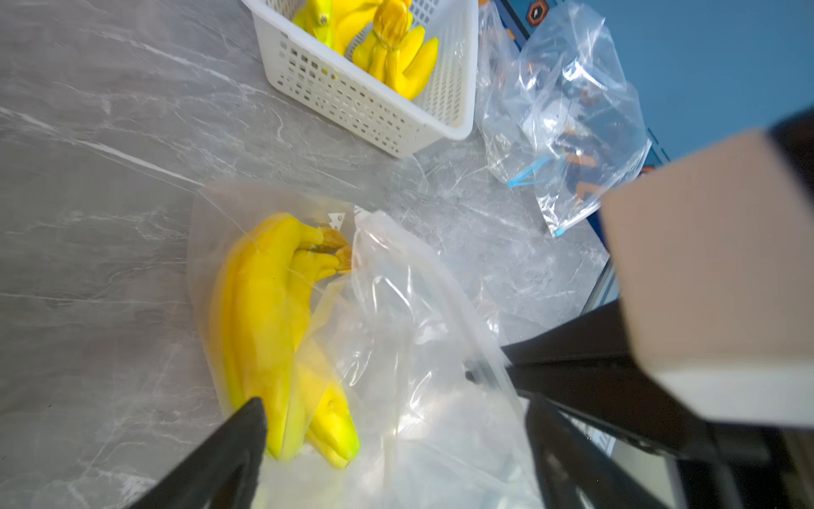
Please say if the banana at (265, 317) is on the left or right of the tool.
Left.
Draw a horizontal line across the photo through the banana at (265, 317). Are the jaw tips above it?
No.
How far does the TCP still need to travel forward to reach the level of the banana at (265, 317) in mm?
82 mm.
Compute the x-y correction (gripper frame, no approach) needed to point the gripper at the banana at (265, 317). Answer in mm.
85 mm left, then 31 mm down.
